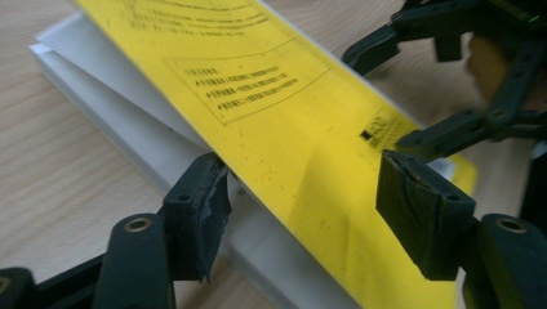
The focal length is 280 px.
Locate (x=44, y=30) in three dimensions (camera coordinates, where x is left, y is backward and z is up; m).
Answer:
(0.133, -0.162, 0.073)

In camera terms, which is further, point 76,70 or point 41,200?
point 76,70

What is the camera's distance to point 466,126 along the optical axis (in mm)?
140

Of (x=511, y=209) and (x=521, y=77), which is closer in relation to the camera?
(x=521, y=77)

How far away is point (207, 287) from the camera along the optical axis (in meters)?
0.119

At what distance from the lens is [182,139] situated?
0.469 ft

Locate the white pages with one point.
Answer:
[129, 121]

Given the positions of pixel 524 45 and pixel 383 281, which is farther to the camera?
pixel 524 45

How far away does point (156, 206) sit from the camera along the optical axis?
132 mm

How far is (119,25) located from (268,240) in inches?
4.83

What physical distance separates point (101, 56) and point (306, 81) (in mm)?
121

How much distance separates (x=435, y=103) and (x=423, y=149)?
0.368ft

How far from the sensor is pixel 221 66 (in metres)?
0.162

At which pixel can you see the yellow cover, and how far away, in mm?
[303, 129], 162 mm

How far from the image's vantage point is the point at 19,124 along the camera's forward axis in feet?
0.434

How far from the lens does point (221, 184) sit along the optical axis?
8.8cm

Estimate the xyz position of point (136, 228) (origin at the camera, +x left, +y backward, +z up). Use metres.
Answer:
(0.032, -0.066, -0.018)

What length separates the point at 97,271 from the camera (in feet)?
0.204

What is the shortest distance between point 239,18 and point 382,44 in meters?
0.105
